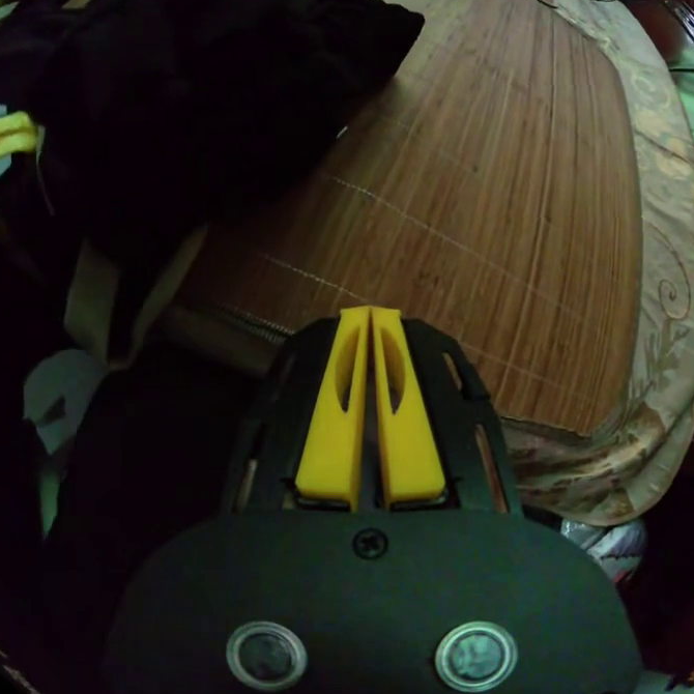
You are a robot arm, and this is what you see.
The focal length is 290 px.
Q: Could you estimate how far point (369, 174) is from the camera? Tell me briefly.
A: Its depth is about 18.8 centimeters.
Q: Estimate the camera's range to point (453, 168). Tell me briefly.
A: That's 19.9 centimeters.
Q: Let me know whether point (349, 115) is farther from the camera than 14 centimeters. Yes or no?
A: yes
